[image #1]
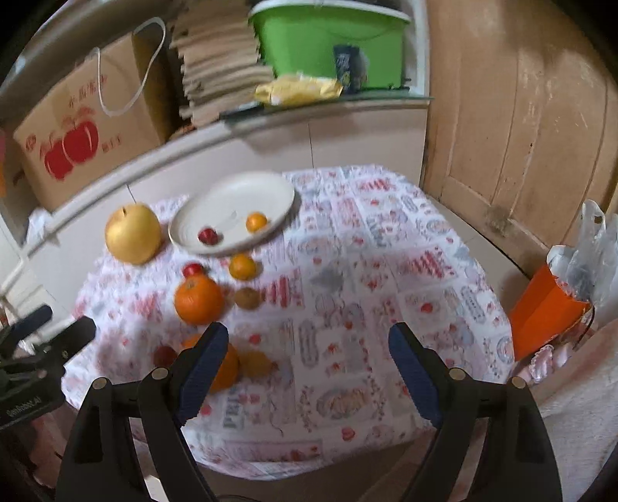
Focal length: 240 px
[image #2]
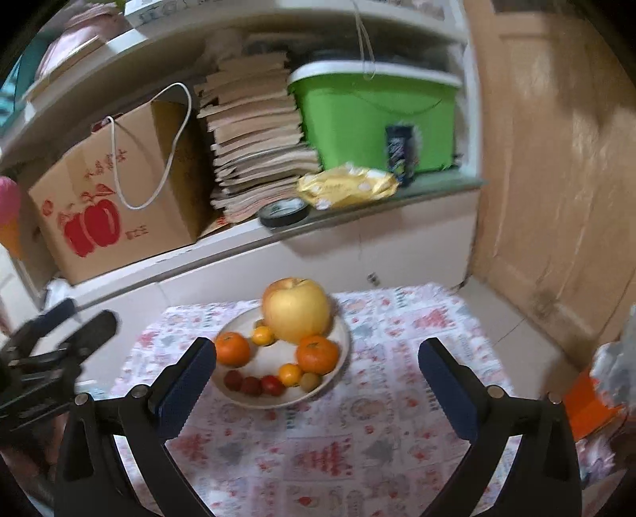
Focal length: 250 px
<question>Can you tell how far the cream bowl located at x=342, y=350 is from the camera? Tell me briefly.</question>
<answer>0.292 meters.</answer>
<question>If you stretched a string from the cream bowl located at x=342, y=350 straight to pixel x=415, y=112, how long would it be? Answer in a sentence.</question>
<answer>I get 0.520 meters.</answer>
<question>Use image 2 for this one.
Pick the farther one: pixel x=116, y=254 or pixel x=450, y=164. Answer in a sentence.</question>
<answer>The farther one is pixel x=450, y=164.</answer>
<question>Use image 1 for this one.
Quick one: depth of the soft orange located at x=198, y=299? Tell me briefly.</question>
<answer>Close to 0.199 meters.</answer>
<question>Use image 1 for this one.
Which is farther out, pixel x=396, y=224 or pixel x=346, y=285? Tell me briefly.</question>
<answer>Pixel x=396, y=224, by depth.</answer>
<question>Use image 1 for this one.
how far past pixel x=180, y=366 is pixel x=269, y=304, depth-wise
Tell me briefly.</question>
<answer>0.160 meters farther.</answer>
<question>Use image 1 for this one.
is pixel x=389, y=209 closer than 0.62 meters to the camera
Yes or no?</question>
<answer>Yes.</answer>
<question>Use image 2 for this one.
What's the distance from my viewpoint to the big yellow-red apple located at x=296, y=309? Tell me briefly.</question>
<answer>Maybe 0.295 meters.</answer>
